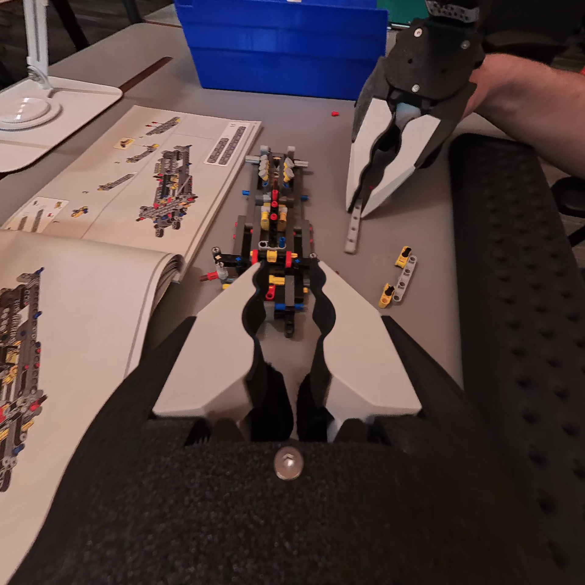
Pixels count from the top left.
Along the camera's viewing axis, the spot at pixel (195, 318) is 9.4 cm out.
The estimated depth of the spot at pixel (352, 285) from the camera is 22.3 cm.
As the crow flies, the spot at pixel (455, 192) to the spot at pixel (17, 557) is 44.3 cm.
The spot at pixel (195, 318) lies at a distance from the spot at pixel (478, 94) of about 34.4 cm.
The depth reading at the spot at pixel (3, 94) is 36.4 cm.
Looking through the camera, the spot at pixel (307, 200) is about 27.6 cm away.
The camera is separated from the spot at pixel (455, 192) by 28.1 cm.
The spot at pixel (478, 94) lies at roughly 24.8 cm from the camera.
